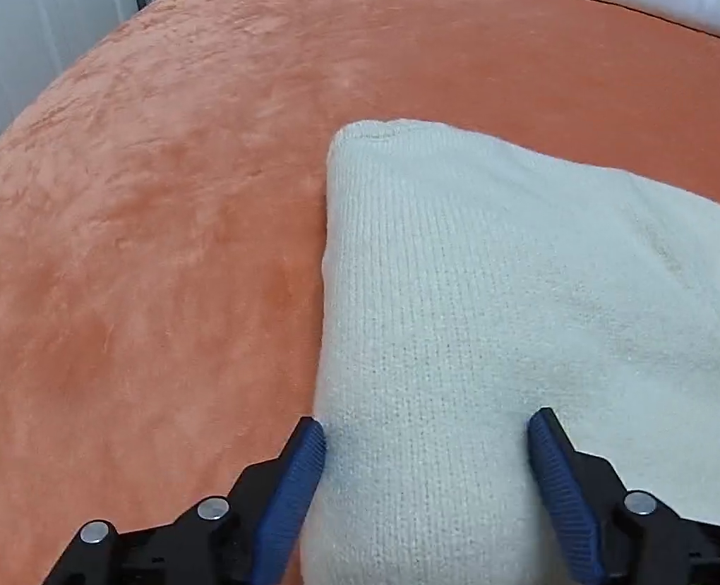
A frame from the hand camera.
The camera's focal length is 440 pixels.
1. Point to a cream knitted garment.
(494, 344)
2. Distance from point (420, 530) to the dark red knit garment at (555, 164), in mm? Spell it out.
No dark red knit garment in this image.
